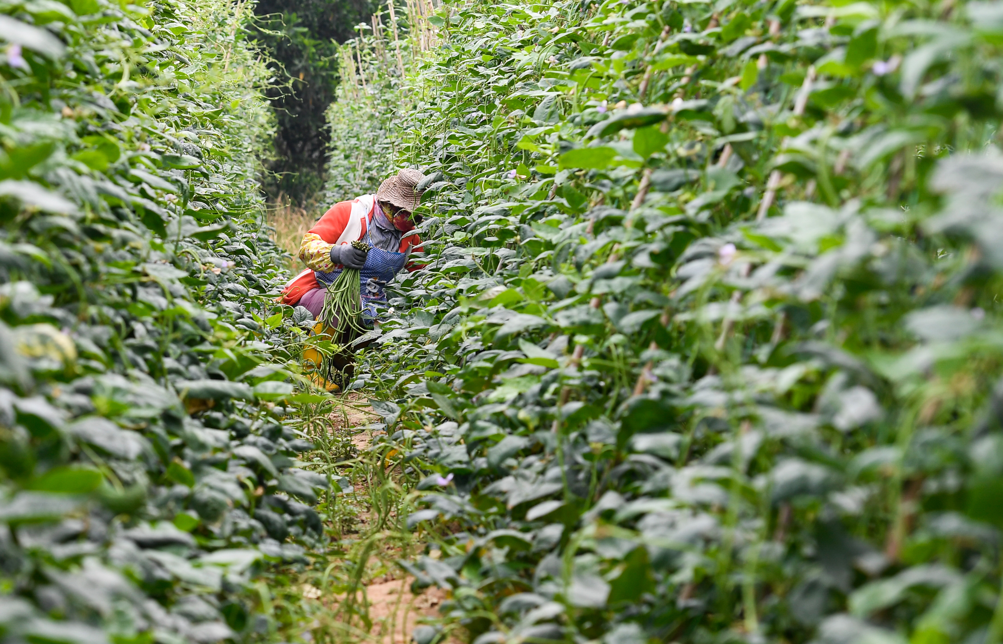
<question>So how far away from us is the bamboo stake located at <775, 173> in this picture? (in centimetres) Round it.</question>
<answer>354 cm.</answer>
